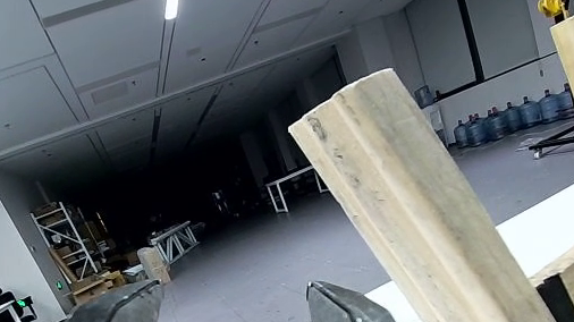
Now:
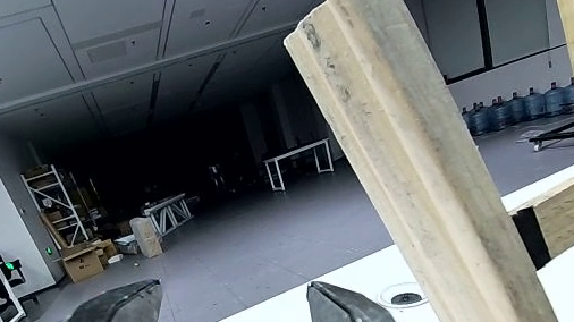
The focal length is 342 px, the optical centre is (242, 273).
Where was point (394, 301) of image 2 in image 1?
out of view
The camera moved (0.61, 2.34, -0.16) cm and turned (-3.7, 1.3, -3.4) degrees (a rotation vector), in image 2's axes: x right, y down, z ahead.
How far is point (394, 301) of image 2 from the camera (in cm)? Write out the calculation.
Same point in image 1: out of view, so can't triangulate
Depth by eye ≈ 37.9 cm
